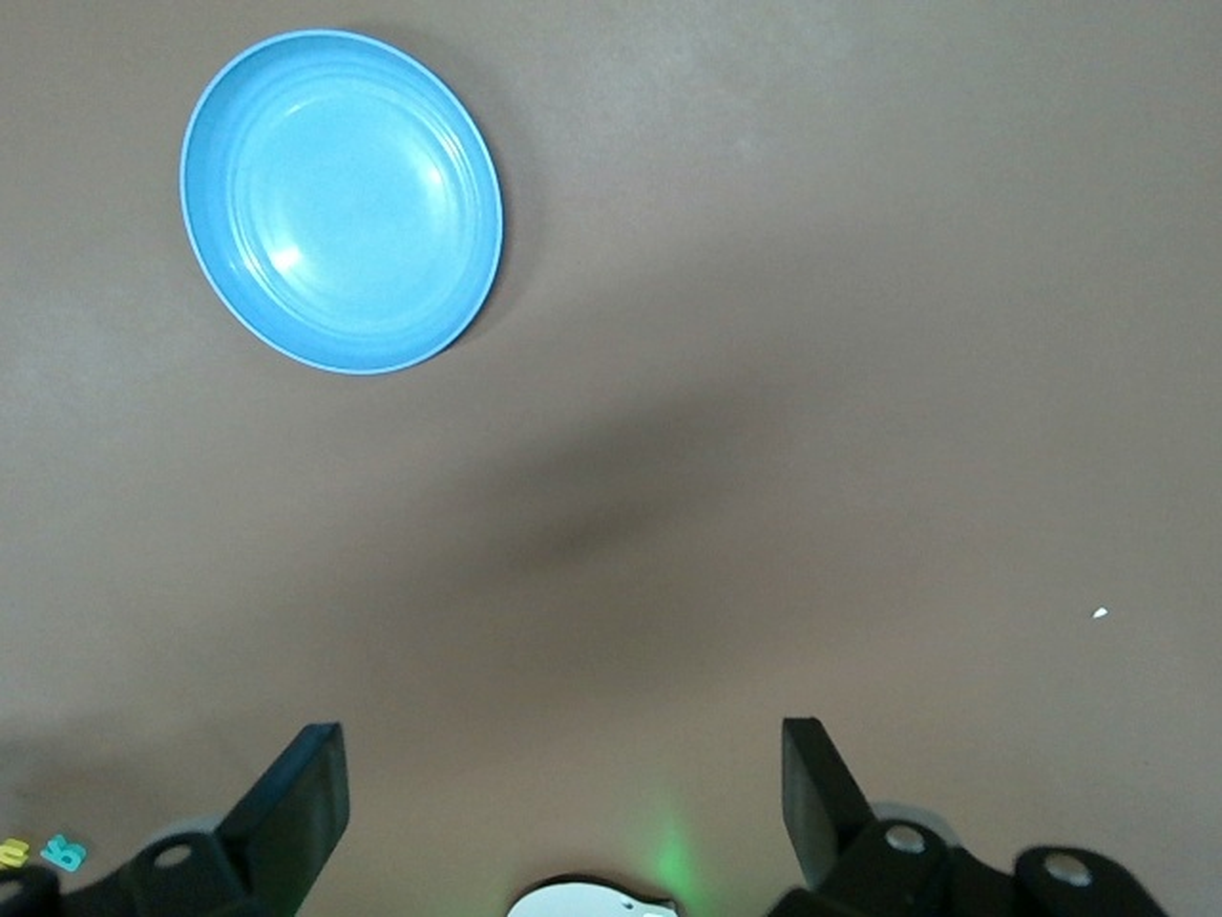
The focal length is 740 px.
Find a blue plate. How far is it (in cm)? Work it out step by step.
Position in the image: (340, 191)
Opposite edges: (231, 310), (449, 92)
Size in pixels = sqrt((449 - 231)^2 + (310 - 92)^2) = 308 px
Actual size: about 19.5 cm
Depth = focal length * actual size / size in pixels = 740 * 19.5 / 308 = 46.9 cm
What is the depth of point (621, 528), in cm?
53.2
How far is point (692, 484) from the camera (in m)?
0.517
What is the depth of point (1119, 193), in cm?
43.4
